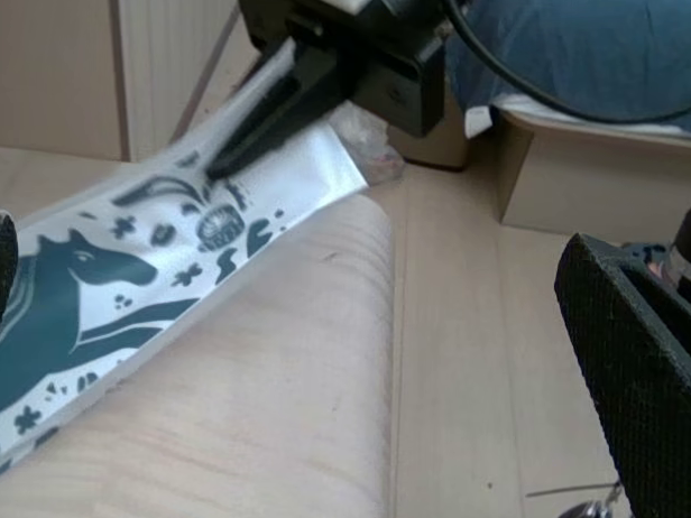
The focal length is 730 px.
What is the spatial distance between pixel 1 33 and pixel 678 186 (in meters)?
1.338

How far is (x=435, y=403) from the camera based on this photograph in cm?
127.9

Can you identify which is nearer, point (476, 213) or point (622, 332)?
point (622, 332)

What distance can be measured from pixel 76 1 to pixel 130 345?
0.217 m

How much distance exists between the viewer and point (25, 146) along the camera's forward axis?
476 millimetres

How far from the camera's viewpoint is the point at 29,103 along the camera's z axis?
1.485ft

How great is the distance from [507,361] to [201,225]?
1125mm

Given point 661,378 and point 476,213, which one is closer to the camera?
point 661,378

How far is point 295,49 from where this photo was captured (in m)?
0.318

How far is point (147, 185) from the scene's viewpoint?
31.3cm

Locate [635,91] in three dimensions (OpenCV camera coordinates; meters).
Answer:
(0.485, -0.285, 1.334)

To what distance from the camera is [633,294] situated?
0.351 ft

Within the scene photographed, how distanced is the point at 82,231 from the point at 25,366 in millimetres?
65

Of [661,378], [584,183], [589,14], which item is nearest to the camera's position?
[661,378]

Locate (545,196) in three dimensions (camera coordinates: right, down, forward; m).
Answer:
(0.393, -0.124, 1.544)

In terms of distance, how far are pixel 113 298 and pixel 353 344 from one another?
0.134 m

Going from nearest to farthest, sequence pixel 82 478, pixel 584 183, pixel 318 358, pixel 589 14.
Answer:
pixel 82 478 → pixel 318 358 → pixel 589 14 → pixel 584 183

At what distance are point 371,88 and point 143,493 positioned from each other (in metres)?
0.204

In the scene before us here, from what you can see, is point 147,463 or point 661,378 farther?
point 147,463

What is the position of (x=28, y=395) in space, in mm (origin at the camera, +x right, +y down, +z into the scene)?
(-141, 61, 306)

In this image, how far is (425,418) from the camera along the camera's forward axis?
1252 millimetres

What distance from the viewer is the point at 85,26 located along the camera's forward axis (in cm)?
41.5

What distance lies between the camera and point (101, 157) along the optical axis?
479mm
